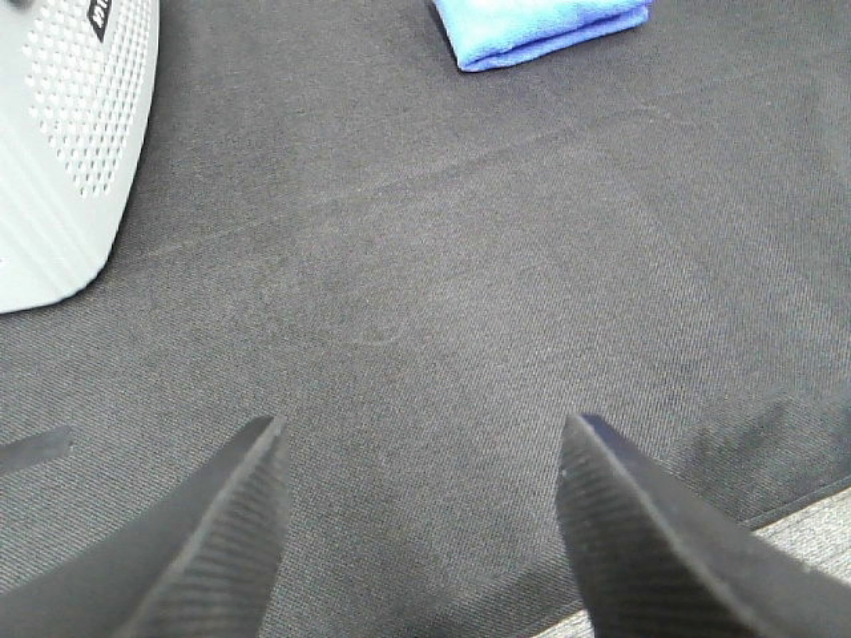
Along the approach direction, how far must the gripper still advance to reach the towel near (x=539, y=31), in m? 0.429 m
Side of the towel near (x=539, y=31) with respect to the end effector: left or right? Right
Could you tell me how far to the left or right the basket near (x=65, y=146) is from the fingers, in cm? 18.6 cm left
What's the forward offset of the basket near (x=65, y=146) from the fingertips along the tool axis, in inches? 10.2 in
